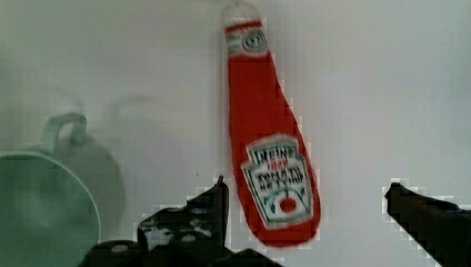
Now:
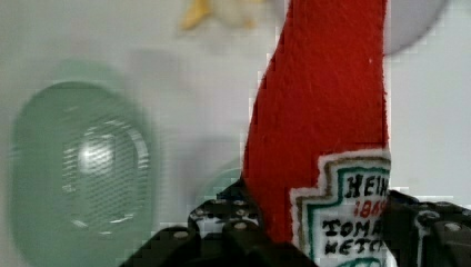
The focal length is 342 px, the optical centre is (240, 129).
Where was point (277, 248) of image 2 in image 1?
on the gripper
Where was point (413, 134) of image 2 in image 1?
out of view
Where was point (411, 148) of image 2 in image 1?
out of view
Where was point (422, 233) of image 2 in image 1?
on the gripper
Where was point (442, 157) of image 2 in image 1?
out of view
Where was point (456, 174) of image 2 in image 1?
out of view
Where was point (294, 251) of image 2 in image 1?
on the gripper
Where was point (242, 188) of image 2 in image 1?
on the gripper
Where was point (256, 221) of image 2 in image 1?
on the gripper
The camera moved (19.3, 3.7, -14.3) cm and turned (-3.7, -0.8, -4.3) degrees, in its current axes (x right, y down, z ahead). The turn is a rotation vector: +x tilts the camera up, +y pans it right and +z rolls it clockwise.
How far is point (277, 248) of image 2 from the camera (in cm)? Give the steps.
Same point in image 1: it moves with the camera, so can't triangulate
Depth by eye: about 8.8 cm
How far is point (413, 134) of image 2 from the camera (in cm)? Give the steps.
Same point in image 1: out of view, so can't triangulate
Depth by eye: about 45.8 cm
